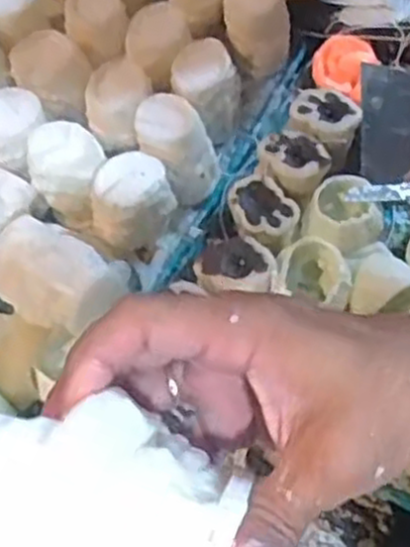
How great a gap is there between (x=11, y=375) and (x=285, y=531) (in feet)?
1.61

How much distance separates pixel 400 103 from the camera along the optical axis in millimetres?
769

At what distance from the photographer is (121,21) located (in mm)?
829

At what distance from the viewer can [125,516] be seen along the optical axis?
0.27m

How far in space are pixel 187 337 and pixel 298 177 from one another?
0.47 meters

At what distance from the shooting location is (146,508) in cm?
26.9

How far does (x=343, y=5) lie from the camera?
2.682 feet

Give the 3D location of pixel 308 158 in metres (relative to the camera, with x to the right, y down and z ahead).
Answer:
(0.101, -0.112, 0.733)

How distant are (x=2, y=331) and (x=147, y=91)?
26.6cm

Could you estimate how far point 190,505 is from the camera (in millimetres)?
269

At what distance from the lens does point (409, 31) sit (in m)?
0.81

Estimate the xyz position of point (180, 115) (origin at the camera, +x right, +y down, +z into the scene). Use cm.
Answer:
(-2.2, -15.4, 74.8)

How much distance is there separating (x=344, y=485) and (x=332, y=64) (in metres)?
0.62

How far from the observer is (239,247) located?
2.318 ft

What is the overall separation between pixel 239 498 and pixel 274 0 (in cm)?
63.0

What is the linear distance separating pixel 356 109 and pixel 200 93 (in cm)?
15.7

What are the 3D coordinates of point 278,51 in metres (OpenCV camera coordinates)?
(0.080, -0.242, 0.816)

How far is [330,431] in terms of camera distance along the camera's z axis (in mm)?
273
